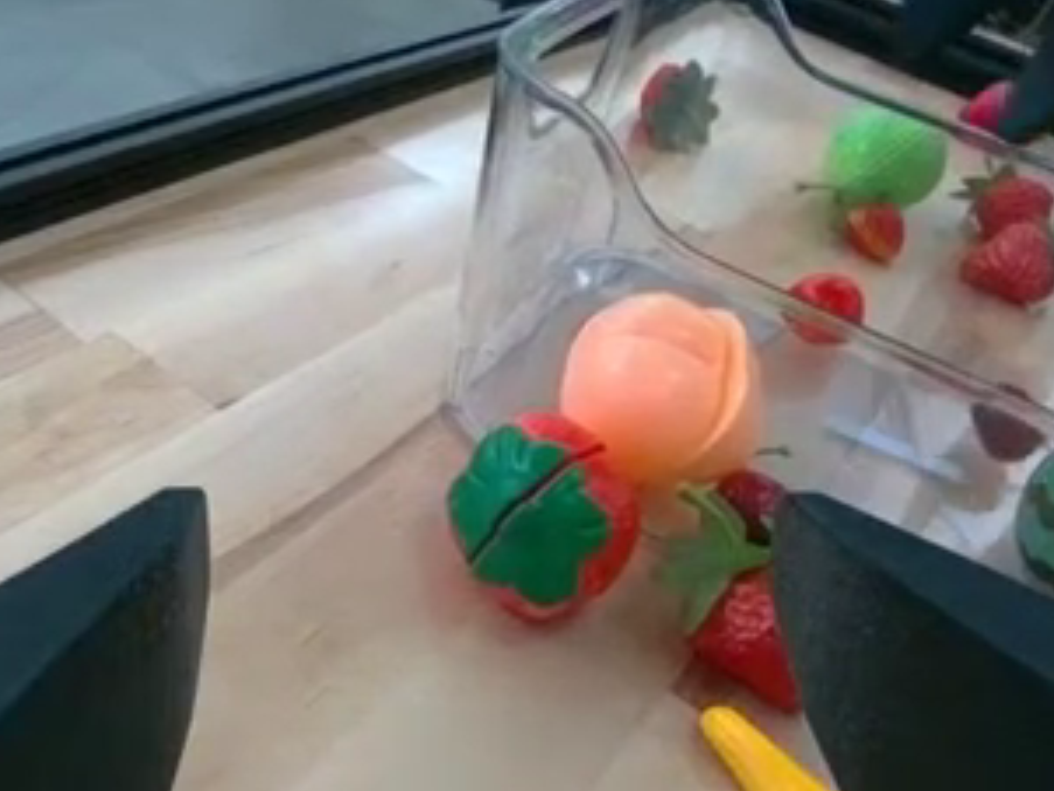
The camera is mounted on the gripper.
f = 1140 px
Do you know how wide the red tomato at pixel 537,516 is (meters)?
Close to 0.040 m.
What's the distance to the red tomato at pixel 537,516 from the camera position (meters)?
0.264 m.
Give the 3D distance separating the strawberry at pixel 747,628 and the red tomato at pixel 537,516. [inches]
It comes to 2.4 in.
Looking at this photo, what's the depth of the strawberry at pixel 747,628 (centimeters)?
The depth is 27.4 cm.
